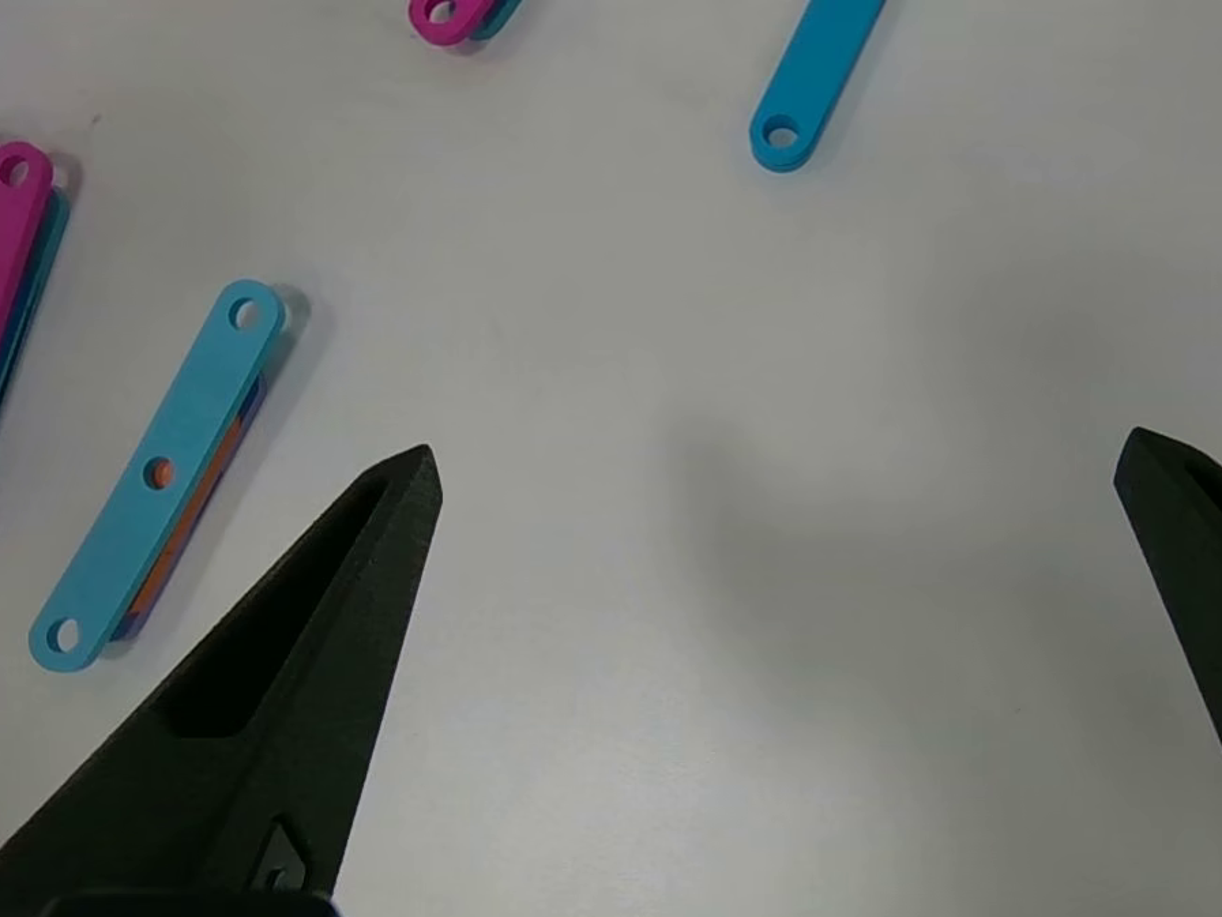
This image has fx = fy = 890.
Operator: please estimate depth for the blue strip at x=96, y=590
Robot: roughly 23.8 cm
Operator: What's the overall length of the blue strip at x=96, y=590?
Robot: roughly 11.8 cm
